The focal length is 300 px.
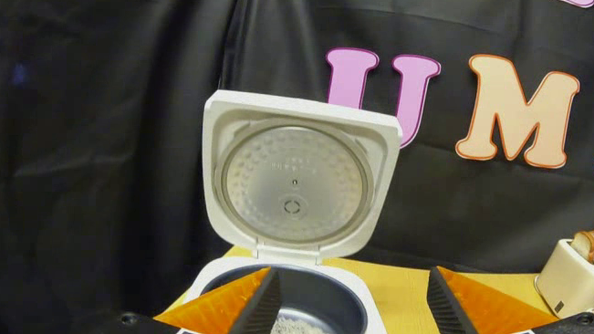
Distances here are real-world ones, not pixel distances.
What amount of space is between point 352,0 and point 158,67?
53.7cm

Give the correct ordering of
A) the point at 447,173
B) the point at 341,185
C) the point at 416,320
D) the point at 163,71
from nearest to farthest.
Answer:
the point at 341,185 < the point at 416,320 < the point at 163,71 < the point at 447,173

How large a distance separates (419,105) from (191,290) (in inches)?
25.36

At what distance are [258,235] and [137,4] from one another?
1.775 feet

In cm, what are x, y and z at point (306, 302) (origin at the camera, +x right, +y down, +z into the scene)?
(0.4, 22.5, 38.6)

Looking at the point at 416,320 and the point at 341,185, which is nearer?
the point at 341,185

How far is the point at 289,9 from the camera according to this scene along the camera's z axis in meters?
0.71

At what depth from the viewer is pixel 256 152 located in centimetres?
33.5

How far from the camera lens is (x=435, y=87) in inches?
24.49

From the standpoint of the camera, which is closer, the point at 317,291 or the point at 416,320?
the point at 317,291

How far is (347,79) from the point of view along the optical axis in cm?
71.3

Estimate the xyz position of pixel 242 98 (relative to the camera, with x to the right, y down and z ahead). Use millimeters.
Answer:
(-62, -83, 306)

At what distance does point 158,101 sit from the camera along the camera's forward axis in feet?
1.98

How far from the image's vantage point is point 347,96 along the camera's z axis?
71.9 cm

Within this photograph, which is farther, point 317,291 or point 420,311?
point 420,311

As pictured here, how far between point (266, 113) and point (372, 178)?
0.15 m

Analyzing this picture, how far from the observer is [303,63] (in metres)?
0.74

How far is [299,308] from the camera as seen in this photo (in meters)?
0.40

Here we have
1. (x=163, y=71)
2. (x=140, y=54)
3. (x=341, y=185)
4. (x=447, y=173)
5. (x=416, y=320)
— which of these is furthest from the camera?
(x=447, y=173)

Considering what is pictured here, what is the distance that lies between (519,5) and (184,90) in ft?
2.93

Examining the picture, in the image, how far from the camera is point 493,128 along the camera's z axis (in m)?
0.58

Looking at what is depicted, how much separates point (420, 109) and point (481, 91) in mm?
163

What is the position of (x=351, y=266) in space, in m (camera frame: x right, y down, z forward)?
(0.120, 0.268, 0.646)
